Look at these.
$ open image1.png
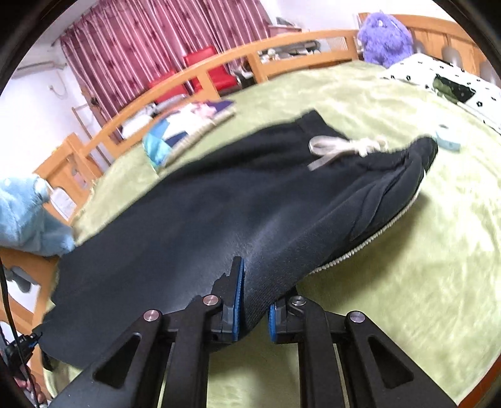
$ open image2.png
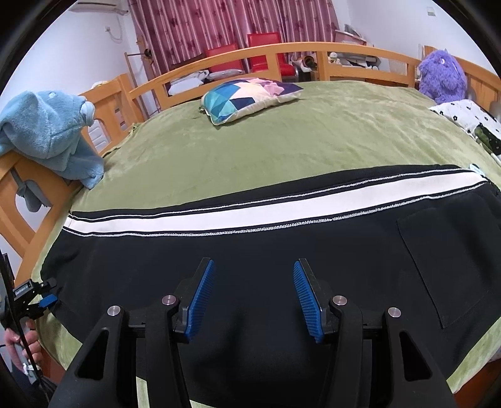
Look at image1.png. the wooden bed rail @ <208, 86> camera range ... 80.7 cm.
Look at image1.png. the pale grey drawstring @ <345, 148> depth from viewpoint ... 25.4 cm.
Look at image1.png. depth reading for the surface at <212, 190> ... 32.9 cm.
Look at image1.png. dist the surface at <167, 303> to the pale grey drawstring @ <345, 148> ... 32.5 cm.
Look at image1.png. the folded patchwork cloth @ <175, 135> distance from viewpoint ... 52.6 cm.
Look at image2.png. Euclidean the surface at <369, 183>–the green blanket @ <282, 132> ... 28.7 cm.
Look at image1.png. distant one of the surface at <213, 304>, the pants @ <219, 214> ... The pants @ <219, 214>.
